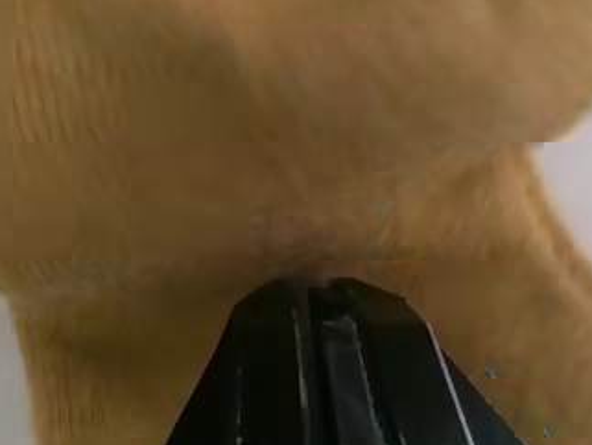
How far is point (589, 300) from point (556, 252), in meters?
0.009 m
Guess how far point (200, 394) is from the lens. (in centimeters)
6.9 cm
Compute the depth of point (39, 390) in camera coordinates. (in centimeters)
8.8 cm
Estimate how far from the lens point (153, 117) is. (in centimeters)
7.4 cm
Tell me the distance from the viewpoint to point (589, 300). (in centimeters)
10.3 cm
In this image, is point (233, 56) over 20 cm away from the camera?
no
